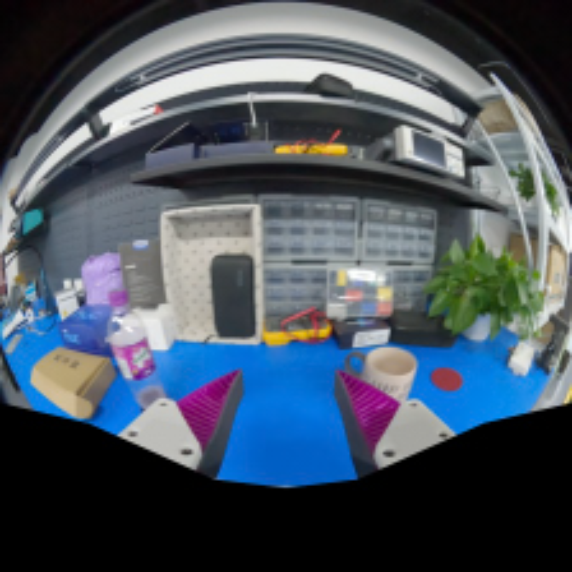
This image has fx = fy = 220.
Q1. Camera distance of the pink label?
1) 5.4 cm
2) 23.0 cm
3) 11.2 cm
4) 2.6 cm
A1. 2

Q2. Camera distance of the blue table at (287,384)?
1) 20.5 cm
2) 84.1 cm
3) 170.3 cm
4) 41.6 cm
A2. 4

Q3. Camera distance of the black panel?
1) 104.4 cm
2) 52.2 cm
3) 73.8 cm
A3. 2

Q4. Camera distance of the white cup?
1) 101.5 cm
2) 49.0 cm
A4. 2

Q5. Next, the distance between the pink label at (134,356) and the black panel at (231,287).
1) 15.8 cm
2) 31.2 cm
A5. 2

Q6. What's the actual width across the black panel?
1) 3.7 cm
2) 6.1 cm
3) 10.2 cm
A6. 3

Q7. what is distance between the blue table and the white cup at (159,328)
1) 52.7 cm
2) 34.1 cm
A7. 2

